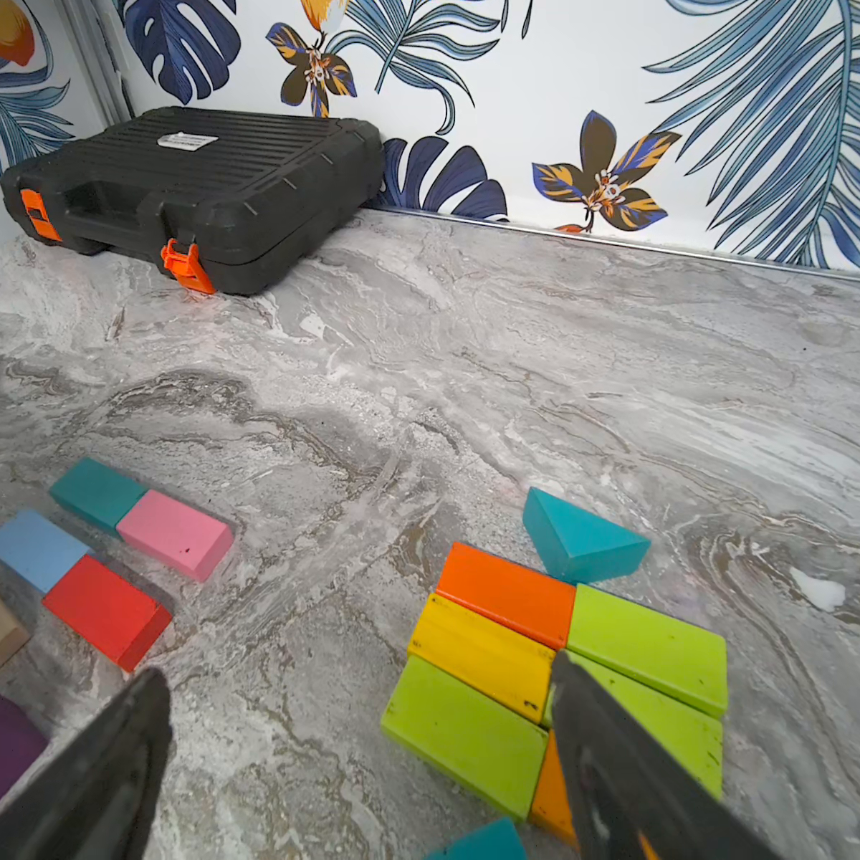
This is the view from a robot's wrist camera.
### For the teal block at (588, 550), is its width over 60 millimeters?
no

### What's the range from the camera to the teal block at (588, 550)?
roughly 226 millimeters

